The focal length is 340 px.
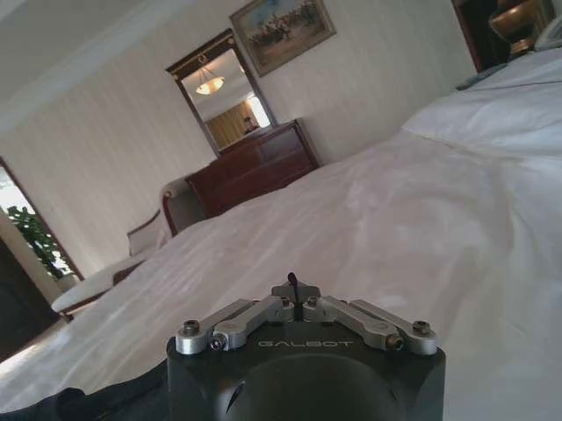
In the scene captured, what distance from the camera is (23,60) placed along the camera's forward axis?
121.24 inches

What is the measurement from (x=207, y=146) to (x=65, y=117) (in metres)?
1.62

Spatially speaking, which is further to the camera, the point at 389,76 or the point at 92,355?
the point at 389,76

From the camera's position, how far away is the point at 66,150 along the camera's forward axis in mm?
3803

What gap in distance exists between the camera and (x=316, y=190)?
1.06 m

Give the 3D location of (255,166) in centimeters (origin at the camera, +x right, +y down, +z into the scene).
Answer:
(-18.9, -42.0, 306.6)

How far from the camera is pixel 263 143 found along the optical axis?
3001 millimetres

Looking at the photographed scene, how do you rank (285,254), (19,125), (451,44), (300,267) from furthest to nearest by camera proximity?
(19,125) > (451,44) > (285,254) > (300,267)

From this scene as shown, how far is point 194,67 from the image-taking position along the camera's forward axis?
3.30m

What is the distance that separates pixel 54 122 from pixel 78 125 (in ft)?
0.97

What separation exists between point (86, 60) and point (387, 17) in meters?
2.92

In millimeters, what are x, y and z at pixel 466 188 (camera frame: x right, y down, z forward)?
(304, -41, 549)

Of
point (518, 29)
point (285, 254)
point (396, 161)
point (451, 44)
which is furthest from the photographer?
point (451, 44)

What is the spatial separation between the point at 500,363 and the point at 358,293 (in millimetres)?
212

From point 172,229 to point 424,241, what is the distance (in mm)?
2840

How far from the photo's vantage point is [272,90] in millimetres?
3310

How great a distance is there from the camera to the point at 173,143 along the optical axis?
3600 millimetres

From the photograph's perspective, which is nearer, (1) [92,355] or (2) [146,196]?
(1) [92,355]

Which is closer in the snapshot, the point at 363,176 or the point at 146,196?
the point at 363,176

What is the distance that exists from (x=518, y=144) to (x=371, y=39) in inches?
114.24

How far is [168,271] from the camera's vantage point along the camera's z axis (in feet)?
3.46

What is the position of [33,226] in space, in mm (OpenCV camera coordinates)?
(-3575, 197, 5005)

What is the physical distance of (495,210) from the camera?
0.45 m
